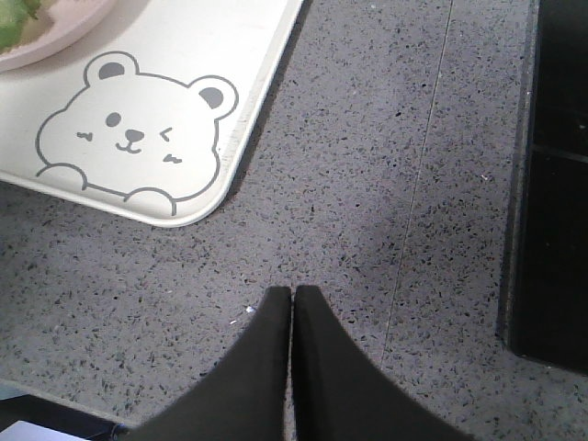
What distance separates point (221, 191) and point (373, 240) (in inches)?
3.47

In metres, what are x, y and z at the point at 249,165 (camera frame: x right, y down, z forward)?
(-0.026, -0.024, 0.273)

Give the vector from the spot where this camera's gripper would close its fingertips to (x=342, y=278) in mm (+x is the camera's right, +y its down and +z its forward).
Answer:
(26, 10, 124)

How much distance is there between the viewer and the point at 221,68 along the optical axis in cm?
30.0

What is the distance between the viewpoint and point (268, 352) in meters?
0.083

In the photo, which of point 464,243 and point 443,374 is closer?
point 443,374

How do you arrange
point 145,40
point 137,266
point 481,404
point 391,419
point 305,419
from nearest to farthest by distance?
point 391,419, point 305,419, point 481,404, point 137,266, point 145,40

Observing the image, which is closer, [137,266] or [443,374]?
[443,374]

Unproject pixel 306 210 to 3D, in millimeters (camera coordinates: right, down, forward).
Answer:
(7, 3, 260)

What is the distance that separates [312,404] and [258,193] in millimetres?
201

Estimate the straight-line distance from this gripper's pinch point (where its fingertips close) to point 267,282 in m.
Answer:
0.124

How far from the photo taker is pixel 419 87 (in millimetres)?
296

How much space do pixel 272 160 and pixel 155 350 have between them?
0.123 meters

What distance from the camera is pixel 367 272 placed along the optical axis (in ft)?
0.804

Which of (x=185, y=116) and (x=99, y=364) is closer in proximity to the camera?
(x=99, y=364)

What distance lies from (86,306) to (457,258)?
0.651 ft

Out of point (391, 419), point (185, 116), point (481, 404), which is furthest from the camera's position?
point (185, 116)

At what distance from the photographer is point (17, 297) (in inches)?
9.48

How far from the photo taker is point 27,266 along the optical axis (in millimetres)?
248

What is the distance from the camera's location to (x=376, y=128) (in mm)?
283

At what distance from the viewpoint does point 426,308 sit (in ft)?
0.779

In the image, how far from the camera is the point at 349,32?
1.035ft

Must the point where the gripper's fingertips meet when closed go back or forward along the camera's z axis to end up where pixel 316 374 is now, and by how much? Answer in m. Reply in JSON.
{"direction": "back", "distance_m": 0.044}

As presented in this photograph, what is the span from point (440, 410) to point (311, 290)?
14.5 cm

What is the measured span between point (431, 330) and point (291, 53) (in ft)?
0.642

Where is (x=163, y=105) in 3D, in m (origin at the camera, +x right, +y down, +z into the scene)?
(-0.082, -0.063, 0.288)

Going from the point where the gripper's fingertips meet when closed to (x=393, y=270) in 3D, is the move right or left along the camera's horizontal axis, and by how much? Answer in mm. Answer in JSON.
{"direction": "right", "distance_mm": 54}
